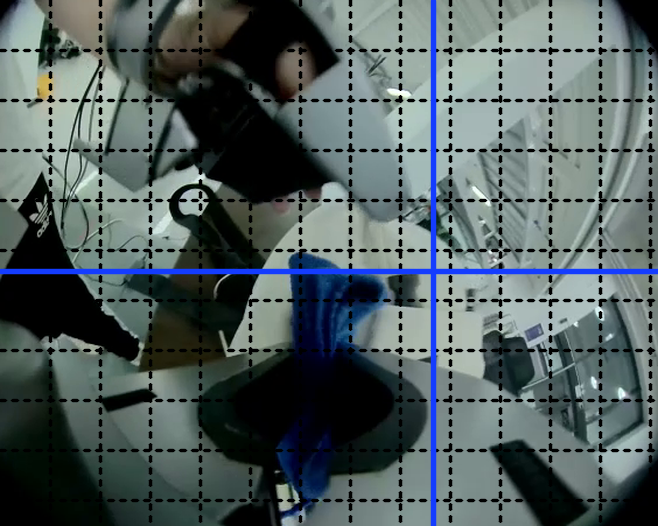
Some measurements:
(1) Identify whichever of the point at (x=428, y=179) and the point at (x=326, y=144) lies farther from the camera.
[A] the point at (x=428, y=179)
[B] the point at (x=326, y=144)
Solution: A
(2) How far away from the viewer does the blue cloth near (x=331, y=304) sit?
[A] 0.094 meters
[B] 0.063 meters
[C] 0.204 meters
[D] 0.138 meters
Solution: A
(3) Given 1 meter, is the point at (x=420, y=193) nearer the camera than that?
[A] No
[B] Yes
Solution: B
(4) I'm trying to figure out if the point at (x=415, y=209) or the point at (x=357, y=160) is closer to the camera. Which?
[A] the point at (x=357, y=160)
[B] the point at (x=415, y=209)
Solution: A
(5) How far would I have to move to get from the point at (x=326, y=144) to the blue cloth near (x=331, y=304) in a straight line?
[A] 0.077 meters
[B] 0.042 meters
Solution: A
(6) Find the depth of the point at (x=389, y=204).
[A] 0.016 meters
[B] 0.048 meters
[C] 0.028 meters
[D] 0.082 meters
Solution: D
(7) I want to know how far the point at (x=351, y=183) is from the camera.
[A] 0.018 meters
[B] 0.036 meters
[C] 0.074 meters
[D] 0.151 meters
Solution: C
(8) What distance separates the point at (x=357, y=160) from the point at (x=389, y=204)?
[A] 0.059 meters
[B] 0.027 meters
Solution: B
